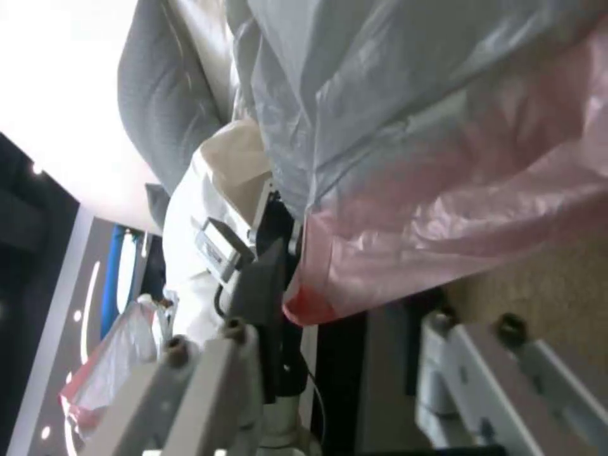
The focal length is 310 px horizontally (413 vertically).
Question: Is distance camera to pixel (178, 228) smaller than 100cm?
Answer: Yes

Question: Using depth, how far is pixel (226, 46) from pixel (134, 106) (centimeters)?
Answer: Roughly 23.4cm in a straight line.

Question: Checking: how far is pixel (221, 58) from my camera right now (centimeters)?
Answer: 70.5cm.

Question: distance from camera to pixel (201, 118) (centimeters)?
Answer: Depth: 67.2cm.

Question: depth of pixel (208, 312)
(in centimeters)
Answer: 50.3cm from the camera.

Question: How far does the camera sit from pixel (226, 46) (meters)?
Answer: About 0.689m.

